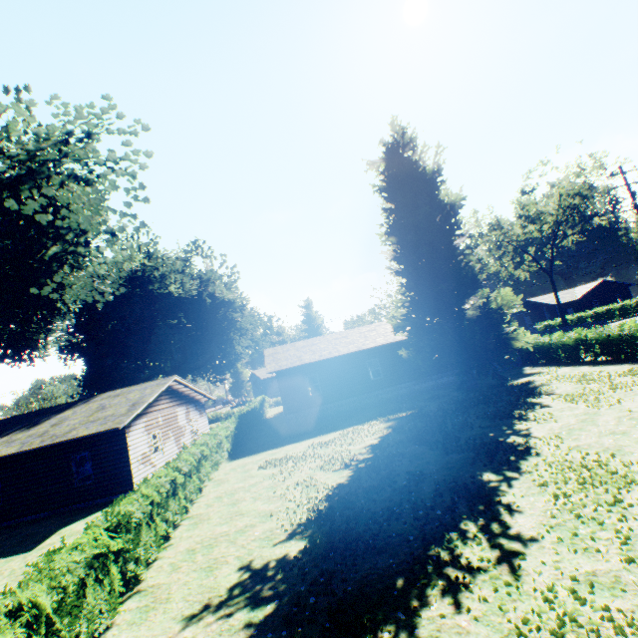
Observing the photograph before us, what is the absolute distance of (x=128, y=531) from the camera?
7.82 metres

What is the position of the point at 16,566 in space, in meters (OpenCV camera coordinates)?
(-10.28, 8.41, 10.84)

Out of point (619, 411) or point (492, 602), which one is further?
point (619, 411)

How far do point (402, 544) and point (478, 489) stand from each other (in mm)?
2736

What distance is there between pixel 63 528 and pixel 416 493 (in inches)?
594

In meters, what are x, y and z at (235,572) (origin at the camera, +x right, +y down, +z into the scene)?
(-1.90, 5.80, 7.29)

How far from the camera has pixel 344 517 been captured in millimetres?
8570

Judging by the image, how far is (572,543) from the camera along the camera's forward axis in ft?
18.4

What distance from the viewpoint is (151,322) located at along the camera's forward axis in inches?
1238

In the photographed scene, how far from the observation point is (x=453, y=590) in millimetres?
5254

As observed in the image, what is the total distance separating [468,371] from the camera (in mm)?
21875

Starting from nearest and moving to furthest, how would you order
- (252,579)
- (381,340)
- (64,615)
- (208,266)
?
(64,615) → (252,579) → (381,340) → (208,266)

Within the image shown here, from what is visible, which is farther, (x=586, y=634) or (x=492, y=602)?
(x=492, y=602)

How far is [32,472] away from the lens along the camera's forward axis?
16797 millimetres

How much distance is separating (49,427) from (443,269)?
25.5 metres

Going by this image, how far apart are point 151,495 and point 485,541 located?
881 centimetres

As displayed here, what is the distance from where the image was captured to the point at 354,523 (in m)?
8.13

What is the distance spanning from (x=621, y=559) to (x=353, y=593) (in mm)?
4334

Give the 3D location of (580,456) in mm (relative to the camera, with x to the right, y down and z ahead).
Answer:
(7011, 3672, 8547)

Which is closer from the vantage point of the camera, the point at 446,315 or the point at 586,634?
the point at 586,634

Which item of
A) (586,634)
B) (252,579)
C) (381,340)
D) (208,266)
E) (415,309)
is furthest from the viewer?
(208,266)

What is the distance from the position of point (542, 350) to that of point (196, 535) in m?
26.2

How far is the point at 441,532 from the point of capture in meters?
6.87
